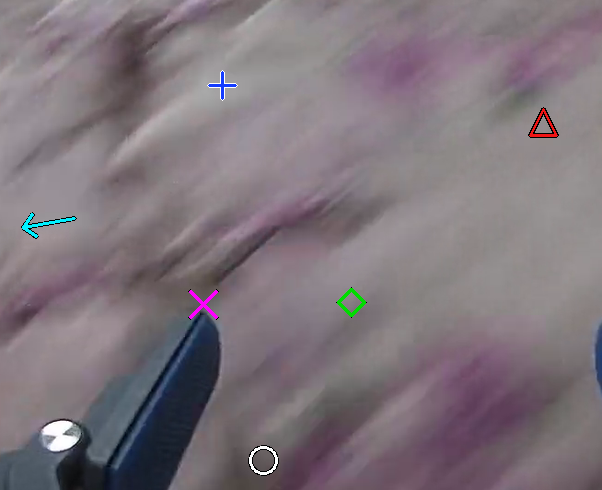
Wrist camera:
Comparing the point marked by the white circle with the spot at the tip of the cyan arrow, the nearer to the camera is the point marked by the white circle.
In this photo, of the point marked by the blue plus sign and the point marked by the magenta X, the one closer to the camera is the point marked by the magenta X.
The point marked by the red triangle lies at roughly 0.180 meters from the camera.
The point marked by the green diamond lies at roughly 0.151 meters from the camera.
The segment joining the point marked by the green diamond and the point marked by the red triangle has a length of 0.095 meters.
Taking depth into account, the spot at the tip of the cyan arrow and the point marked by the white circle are 0.101 meters apart.
